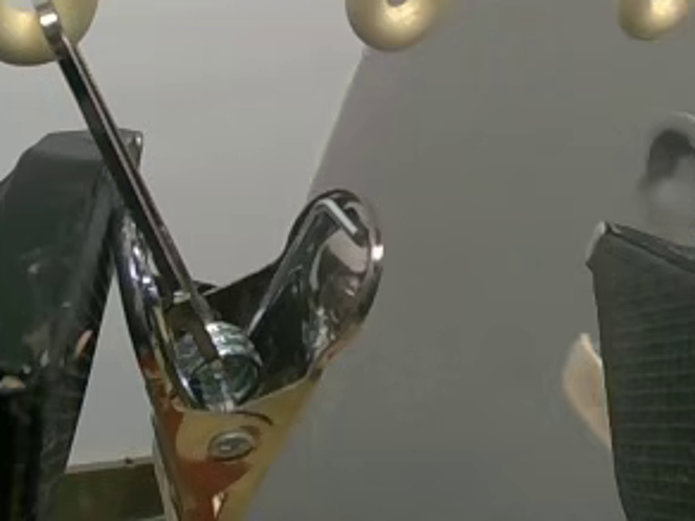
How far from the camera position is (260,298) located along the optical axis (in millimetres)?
103

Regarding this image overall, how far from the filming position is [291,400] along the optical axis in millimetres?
101

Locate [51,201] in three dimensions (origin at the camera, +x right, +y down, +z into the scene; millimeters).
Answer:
(-26, -5, 81)

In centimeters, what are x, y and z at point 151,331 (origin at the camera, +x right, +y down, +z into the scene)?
(-1.9, 0.7, 9.0)

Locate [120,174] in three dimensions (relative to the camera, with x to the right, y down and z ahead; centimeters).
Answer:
(-2.2, -0.8, 8.8)

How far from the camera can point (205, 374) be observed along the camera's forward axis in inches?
3.67

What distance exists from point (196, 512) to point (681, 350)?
0.056m

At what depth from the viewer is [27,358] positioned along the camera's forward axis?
6.5cm

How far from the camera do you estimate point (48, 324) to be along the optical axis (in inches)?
2.67

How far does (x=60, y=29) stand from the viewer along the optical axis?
0.091 meters

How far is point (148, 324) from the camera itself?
90 millimetres

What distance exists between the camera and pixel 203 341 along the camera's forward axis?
91mm

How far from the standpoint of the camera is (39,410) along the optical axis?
0.212 ft
